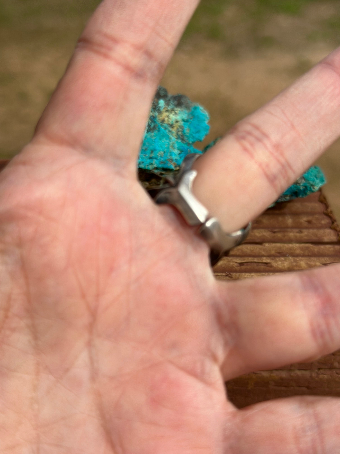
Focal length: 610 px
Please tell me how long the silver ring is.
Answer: 0.021 m
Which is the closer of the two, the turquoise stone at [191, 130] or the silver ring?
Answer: the silver ring
